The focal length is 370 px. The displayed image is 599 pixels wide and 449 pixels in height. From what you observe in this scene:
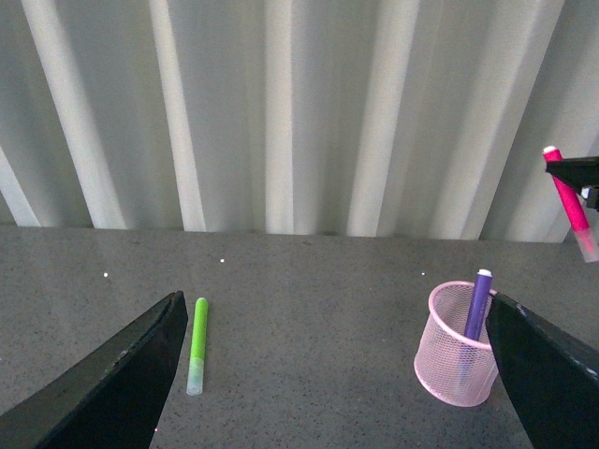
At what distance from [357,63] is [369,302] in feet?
1.12

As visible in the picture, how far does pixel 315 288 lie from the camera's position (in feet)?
1.76

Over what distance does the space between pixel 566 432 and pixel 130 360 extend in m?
0.09

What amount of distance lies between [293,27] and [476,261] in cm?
45.4

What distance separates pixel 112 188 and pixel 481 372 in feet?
1.89

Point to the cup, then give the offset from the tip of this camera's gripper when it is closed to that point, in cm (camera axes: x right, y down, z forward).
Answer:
(457, 359), offset (14.0, 10.2, 25.1)

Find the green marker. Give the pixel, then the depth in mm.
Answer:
[197, 344], 426 mm

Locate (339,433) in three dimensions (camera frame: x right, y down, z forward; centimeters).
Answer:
(3.8, 19.5, 35.4)

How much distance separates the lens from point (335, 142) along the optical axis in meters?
0.61

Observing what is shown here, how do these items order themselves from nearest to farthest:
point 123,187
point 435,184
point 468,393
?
point 468,393 → point 123,187 → point 435,184

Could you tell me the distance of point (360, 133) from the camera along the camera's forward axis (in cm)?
58.4

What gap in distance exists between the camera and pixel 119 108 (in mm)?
563

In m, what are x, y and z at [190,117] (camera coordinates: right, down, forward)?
(-0.156, -0.160, 0.531)

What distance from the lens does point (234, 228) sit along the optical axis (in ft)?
2.26

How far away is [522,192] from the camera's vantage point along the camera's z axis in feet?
2.13

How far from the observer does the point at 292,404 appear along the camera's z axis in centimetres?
37.9

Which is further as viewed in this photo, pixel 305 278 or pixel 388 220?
pixel 388 220

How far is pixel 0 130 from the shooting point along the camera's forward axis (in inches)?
21.44

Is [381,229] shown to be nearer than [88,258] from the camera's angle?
No
